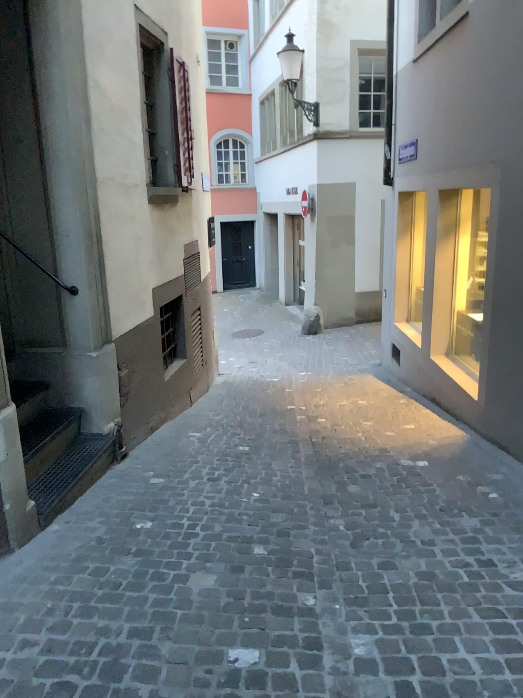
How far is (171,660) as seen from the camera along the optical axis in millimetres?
2012

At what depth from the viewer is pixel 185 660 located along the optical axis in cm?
201

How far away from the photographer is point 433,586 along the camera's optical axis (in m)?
2.48

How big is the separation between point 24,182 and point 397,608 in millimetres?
3265

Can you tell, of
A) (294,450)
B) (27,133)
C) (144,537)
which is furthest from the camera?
(294,450)

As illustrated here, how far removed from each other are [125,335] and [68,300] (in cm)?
78

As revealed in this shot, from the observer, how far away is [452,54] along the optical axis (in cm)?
490

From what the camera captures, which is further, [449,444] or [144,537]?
[449,444]

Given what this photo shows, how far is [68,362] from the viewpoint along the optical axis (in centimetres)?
388

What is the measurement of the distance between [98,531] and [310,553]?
42.6 inches

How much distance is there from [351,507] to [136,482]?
1.36 metres

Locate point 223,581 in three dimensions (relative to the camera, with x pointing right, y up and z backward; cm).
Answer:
(-16, -105, -254)

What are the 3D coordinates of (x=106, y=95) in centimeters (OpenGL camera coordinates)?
(-105, 167, -394)

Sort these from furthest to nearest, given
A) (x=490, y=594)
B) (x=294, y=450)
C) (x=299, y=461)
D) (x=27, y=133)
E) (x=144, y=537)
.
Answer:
1. (x=294, y=450)
2. (x=299, y=461)
3. (x=27, y=133)
4. (x=144, y=537)
5. (x=490, y=594)

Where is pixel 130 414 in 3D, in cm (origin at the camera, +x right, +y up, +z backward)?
(-105, -59, -468)

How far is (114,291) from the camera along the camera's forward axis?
4.11 m

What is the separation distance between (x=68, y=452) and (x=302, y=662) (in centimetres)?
215

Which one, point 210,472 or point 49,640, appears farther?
point 210,472

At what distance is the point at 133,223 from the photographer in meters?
4.48

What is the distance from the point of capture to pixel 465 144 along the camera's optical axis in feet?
15.7

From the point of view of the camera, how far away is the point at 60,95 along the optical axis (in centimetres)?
351

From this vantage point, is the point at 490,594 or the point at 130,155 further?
the point at 130,155

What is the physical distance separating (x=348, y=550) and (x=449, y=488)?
1072 mm
